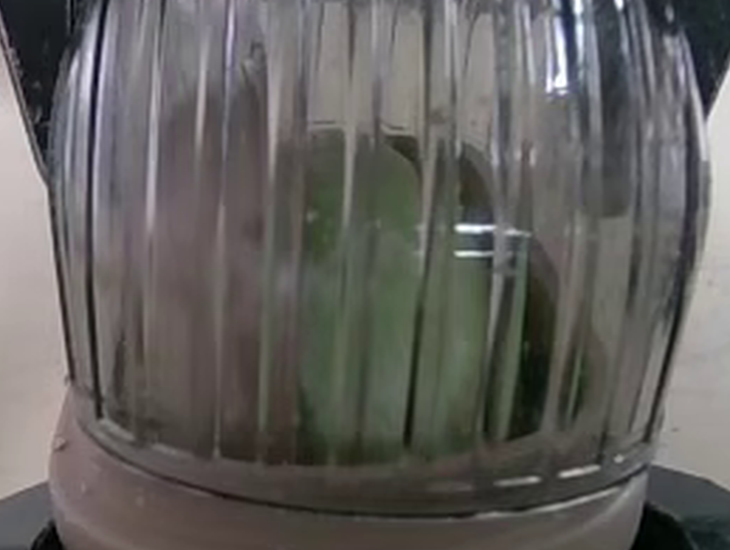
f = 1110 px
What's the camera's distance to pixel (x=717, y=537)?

7.4 centimeters

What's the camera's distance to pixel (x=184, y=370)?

6.3 centimeters

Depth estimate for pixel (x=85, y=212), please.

6.6 centimeters

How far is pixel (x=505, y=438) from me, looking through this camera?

6.5 centimeters

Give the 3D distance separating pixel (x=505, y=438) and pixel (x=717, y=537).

1.9 centimeters

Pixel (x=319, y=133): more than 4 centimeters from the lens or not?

yes

